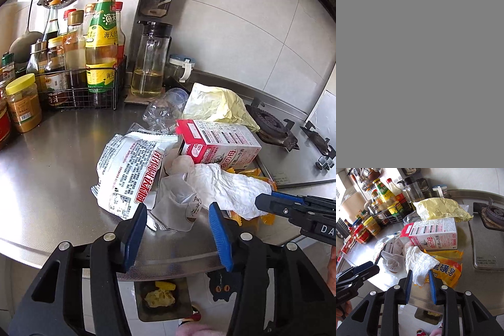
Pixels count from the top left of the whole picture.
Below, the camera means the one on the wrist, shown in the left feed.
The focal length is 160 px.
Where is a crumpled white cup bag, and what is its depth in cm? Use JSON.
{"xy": [179, 204], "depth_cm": 15.0}
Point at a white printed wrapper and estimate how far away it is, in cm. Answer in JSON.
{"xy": [130, 176], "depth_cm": 14.0}
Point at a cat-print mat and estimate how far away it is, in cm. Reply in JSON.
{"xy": [220, 287], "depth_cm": 77.0}
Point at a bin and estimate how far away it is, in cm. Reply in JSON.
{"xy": [163, 300], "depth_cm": 54.8}
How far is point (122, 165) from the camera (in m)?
0.143
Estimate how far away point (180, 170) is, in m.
0.193
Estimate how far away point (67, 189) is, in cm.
17.0
